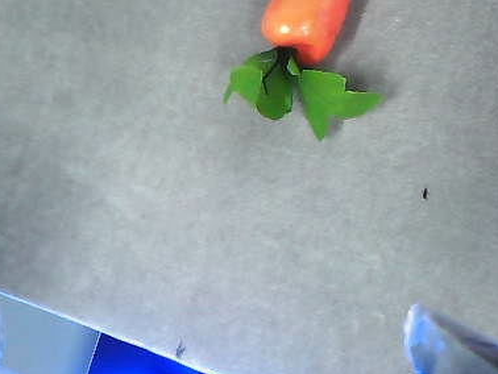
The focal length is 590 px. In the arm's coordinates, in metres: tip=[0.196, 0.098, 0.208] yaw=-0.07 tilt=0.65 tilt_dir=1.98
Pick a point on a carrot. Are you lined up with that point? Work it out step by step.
Carrot: pixel (310, 1)
Where the gripper would land if lowered vertically: (325, 325)
Offset right in the picture ≈ 0.003 m
Offset up in the picture ≈ 0.164 m
Picture right, in the arm's axes = (cos(yaw), sin(yaw)) = (cos(-0.07), sin(-0.07)) = (0.998, -0.070)
Picture up, in the arm's axes = (-sin(yaw), cos(yaw)) = (0.070, 0.998)
Move = offset right · picture right + offset up · picture up = 0.003 · (0.998, -0.070) + 0.164 · (0.070, 0.998) = (0.014, 0.163) m
Target = tip + move = (0.196, 0.098) + (0.014, 0.163) = (0.210, 0.261) m
Length of the move = √(0.014² + 0.163²) = 0.164 m
Lined up (within 0.02 m)? 0.164 ≥ 0.02, so no
